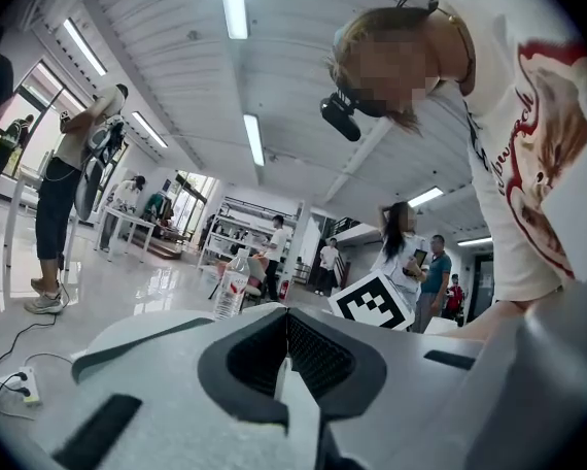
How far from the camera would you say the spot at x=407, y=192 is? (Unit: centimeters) Approx. 285.6 cm.
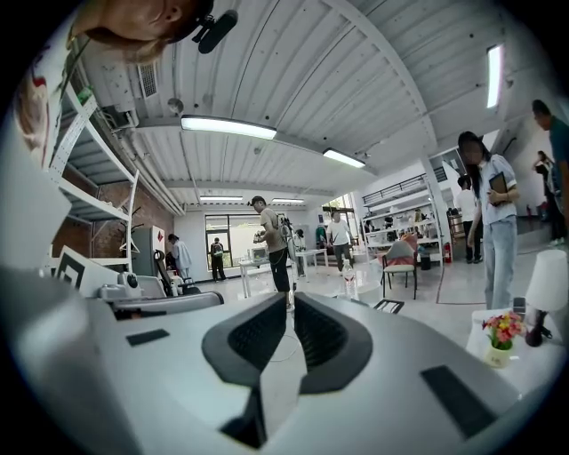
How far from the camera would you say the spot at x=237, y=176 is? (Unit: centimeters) Approx. 325.5 cm.
